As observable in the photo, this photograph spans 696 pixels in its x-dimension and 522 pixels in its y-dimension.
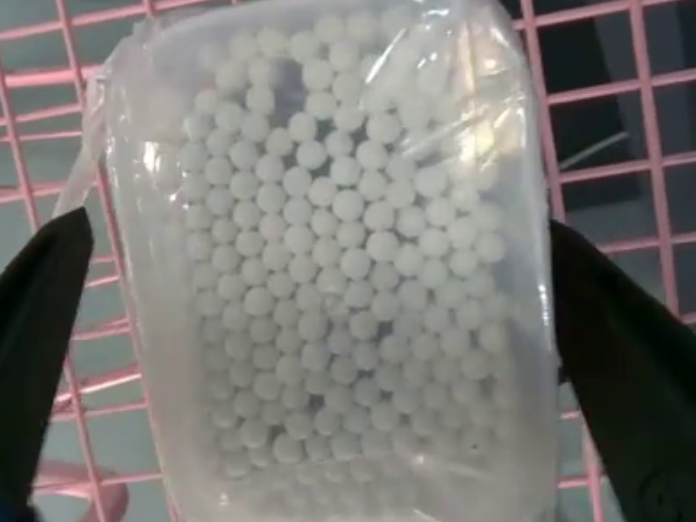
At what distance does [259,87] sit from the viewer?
0.088 m

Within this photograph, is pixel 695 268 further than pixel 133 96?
Yes

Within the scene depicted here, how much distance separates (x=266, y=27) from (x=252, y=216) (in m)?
0.029

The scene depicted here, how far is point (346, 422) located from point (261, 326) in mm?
22

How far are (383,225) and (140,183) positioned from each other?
1.53 inches

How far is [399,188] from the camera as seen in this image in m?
0.092

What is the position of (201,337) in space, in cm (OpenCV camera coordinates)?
(-2.4, 1.3, 9.4)

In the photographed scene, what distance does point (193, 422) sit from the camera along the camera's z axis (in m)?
0.097

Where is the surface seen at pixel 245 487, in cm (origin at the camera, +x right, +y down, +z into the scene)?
(-1.8, 3.9, 9.9)

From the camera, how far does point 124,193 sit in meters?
0.090

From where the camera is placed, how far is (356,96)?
0.295 ft

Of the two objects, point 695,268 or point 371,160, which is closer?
point 371,160

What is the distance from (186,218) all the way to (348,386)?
3.8cm

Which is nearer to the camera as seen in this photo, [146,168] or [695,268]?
[146,168]

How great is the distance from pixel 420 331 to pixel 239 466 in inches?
1.50

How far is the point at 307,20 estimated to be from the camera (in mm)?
88

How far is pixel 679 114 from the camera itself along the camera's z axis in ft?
0.946

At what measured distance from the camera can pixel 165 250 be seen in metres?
0.091

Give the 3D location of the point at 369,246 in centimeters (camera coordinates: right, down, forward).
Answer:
(0.3, -0.2, 9.3)

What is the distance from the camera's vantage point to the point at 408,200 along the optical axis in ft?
0.303
